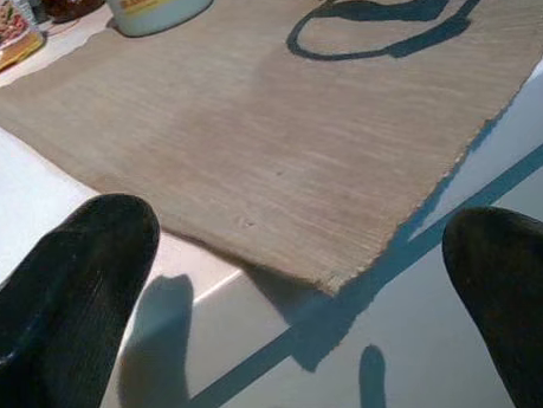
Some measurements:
Input: Depth check: is point <43, 287> in front of point <251, 390> from the camera's point of view?
Output: yes
Input: does point <514, 36> sit further than 0.1 meters away from the lens
Output: yes
Input: Tell me which of point <420, 166> and point <537, 200> is more distant from the lens.
Output: point <537, 200>
Input: How far is it from point <214, 251> over to point <202, 271>? I need it in metres.
Output: 0.008 meters
